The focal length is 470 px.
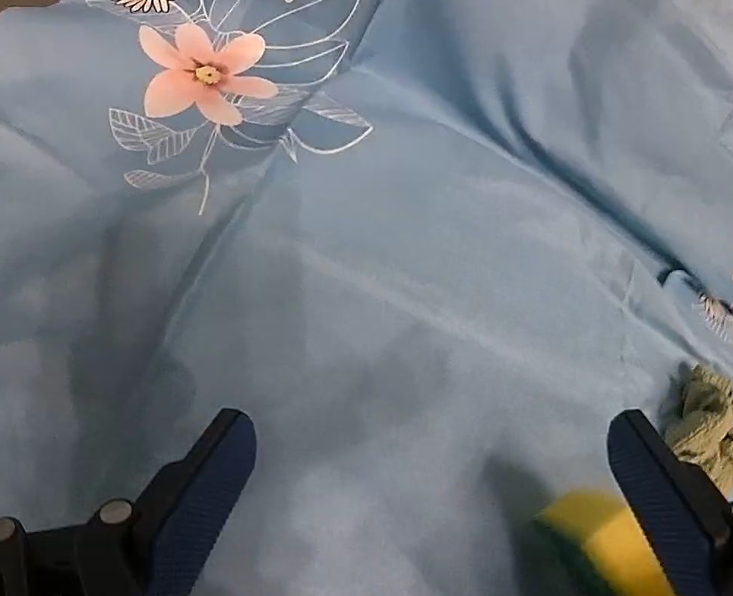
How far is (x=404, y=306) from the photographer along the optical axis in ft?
0.767

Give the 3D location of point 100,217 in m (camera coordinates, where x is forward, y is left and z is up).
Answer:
(0.192, 0.126, 0.036)

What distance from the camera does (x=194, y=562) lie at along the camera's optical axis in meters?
0.080

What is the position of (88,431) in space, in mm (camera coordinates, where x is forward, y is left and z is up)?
(148, 106, -49)

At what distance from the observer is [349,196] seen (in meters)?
0.255

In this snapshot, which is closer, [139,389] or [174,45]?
[139,389]

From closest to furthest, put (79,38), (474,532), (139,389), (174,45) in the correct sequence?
1. (139,389)
2. (474,532)
3. (79,38)
4. (174,45)

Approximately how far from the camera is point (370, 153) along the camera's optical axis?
11.08 inches

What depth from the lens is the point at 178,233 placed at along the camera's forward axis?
20.0 cm

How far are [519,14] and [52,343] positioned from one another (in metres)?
0.327

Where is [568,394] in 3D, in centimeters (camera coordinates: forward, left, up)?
(24.4, -11.3, -5.6)

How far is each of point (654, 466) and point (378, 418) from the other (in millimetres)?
133

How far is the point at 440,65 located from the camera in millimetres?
305

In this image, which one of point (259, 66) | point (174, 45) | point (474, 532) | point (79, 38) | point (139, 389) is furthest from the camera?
point (259, 66)

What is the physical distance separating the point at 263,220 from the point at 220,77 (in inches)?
5.69

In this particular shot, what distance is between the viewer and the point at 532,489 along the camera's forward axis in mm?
206

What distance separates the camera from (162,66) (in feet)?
0.879

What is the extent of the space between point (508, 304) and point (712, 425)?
15.6cm

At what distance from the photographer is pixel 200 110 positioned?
0.884 ft

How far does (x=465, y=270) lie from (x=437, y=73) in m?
0.156

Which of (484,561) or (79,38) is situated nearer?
(484,561)

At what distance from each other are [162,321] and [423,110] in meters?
0.245
